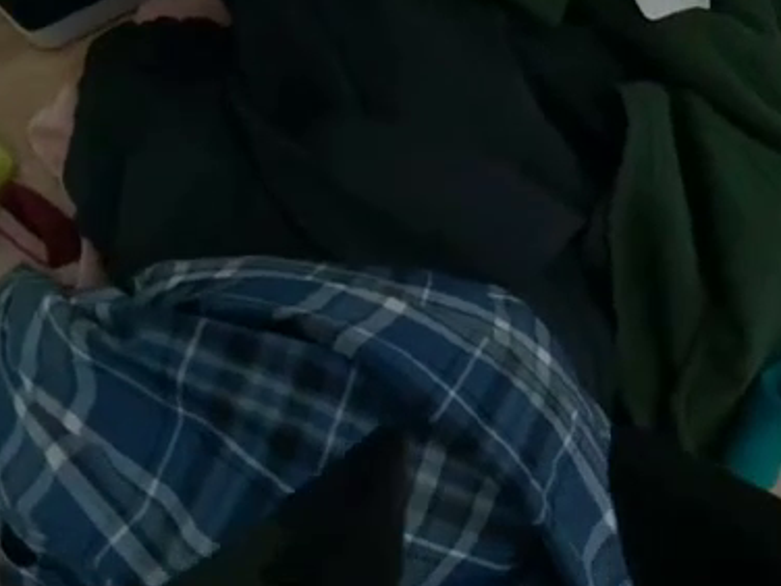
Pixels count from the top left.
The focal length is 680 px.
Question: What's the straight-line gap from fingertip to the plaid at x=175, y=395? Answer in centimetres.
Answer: Close to 8.6cm.

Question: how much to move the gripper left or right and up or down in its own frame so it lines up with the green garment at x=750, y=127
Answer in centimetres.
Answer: Shift 12.2cm to the right and 4.3cm up.

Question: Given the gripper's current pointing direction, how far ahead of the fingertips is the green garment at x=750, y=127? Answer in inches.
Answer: Roughly 8.5in.

